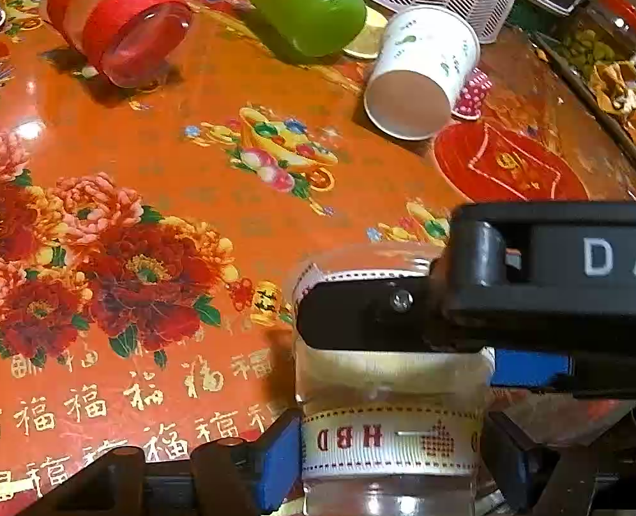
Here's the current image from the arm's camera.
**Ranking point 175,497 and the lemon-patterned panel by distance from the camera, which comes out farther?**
This photo doesn't show any lemon-patterned panel.

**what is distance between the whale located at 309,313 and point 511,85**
The camera can't see the whale from here.

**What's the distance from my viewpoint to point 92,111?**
~9 inches

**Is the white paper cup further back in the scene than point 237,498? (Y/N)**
Y

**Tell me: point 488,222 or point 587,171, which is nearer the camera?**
point 488,222

